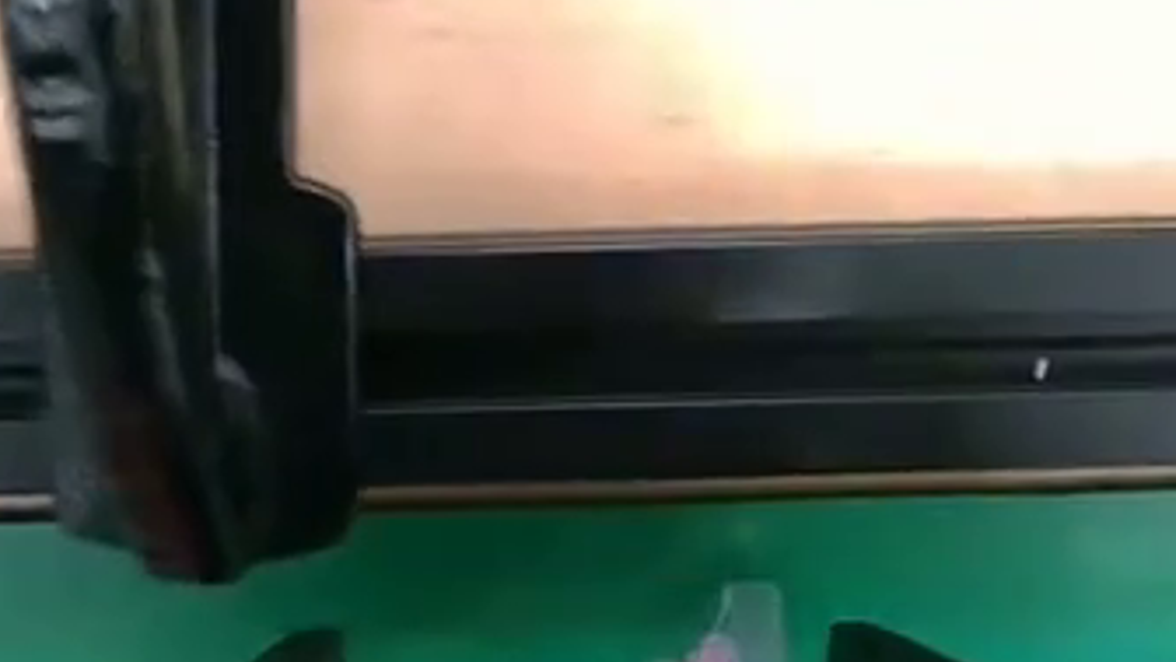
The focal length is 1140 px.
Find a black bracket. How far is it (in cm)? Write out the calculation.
Position in the image: (183, 264)
Endpoints: (35, 223), (319, 187)
Span in pixels = √((319 - 35)² + (223 - 187)²) = 286 px
Real span ≈ 2.0 cm
Depth = focal length × real span / span in pixels = 1140 × 2.0 / 286 = 8.0 cm
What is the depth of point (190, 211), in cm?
7.7
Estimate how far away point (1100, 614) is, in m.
0.121
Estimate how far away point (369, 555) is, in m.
0.119
